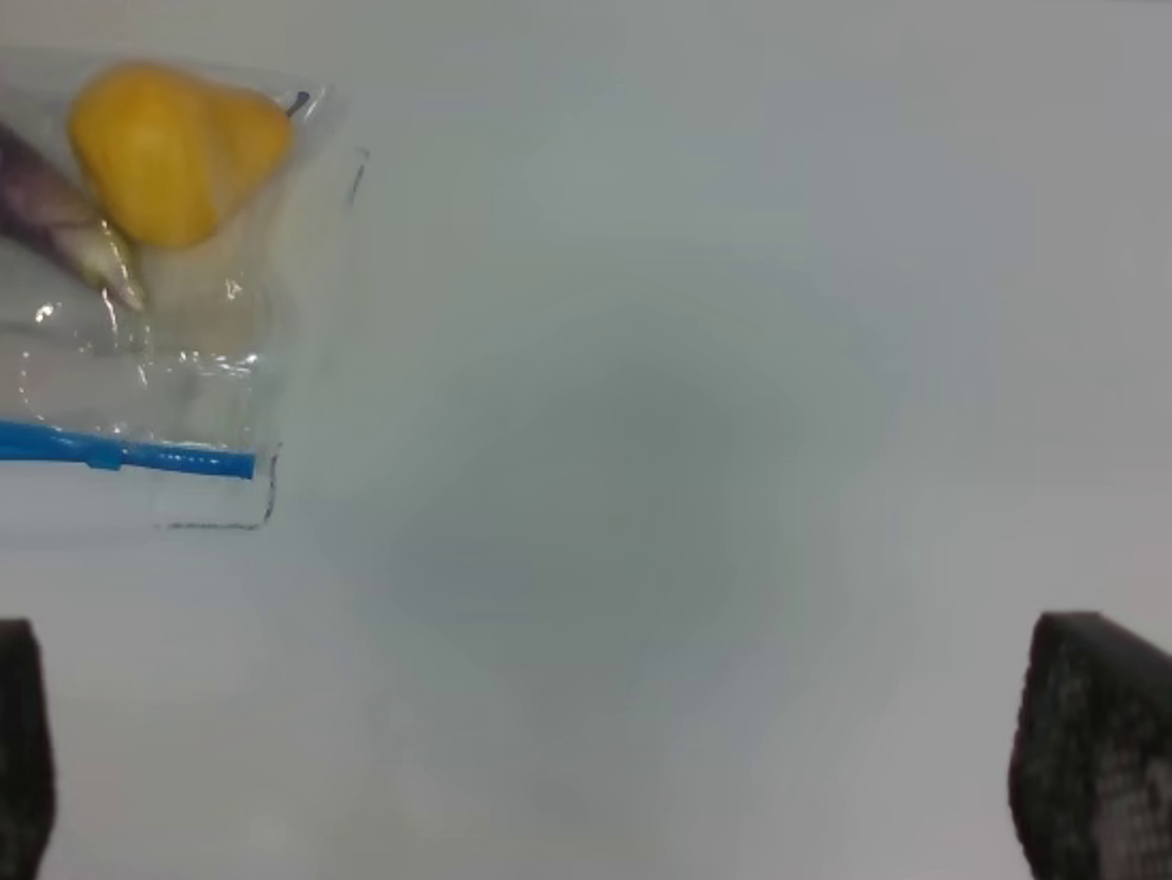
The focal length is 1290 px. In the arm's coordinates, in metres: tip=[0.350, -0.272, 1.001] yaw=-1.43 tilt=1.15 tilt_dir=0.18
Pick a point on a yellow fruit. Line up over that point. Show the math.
Yellow fruit: at (175, 148)
Spot straight below the gripper: below the picture
Error right in the picture ~ -0.132 m
Error up in the picture ~ 0.357 m
Picture right, in the arm's axes = (cos(yaw), sin(yaw)) = (cos(-1.43), sin(-1.43)) = (0.140, -0.990)
Picture up, in the arm's axes = (-sin(yaw), cos(yaw)) = (0.990, 0.140)
Move = error right * picture right + error up * picture up = -0.132 * (0.140, -0.990) + 0.357 * (0.990, 0.140) = (0.335, 0.181) m
New position = tip + move = (0.350, -0.272) + (0.335, 0.181) = (0.685, -0.091) m
Length of the move = sqrt(0.335**2 + 0.181**2) = 0.381 m
Lined up before moving (within 0.02 m)? 0.381 >= 0.02, so no
